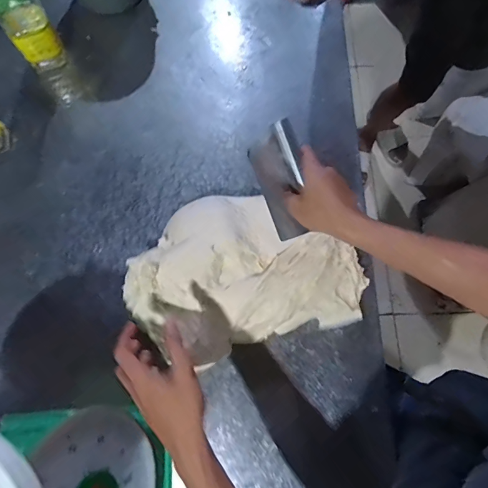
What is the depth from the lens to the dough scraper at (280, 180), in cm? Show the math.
Edge pixels: (269, 130), (308, 232)
Actual size across the line of sight ≈ 15.3 cm
Apparent size = √((308 − 269)² + (232 − 130)²) = 109 px
Focal length ≈ 360 px
Distance = focal length × actual size / apparent size = 360 × 15.3 / 109 = 50.5 cm
